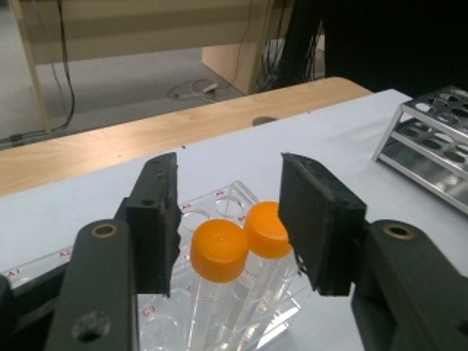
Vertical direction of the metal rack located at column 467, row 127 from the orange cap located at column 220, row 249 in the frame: up
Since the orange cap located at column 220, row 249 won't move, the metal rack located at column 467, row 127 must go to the left in the image to meet it.
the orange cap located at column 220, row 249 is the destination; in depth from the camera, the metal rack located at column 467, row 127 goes closer
